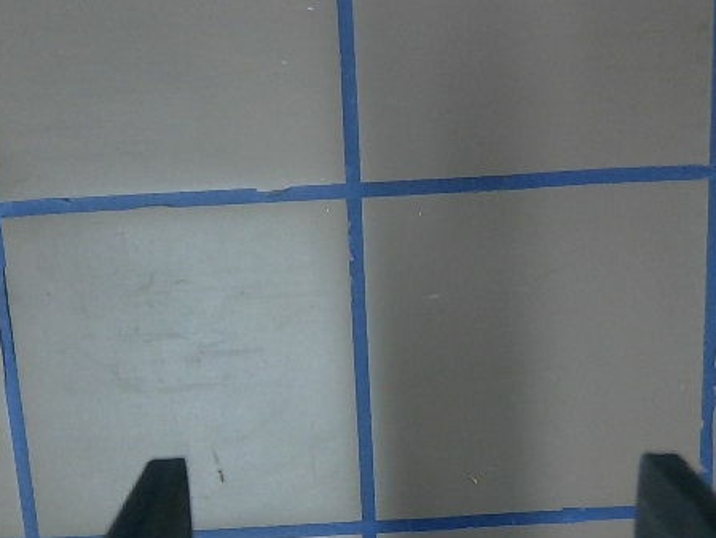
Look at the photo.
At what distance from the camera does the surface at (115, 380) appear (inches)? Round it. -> 20 in
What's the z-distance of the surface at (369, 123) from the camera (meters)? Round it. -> 0.49 m
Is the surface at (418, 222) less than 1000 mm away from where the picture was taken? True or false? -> True
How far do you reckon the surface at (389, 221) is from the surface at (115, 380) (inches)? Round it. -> 9 in
